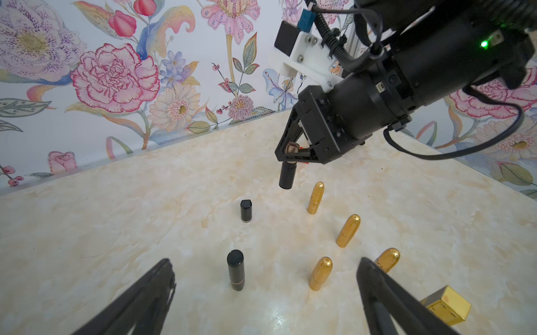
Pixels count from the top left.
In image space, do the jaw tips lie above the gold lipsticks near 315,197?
no

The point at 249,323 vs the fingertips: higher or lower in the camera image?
lower

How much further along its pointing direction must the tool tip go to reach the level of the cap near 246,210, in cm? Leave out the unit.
19.7

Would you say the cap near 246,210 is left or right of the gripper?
left

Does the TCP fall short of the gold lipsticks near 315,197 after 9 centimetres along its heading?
yes

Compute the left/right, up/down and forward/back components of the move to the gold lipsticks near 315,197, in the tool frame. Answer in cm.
8.9 right; 11.8 down; 21.4 forward

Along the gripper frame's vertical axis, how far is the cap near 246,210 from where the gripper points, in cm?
13.1 down

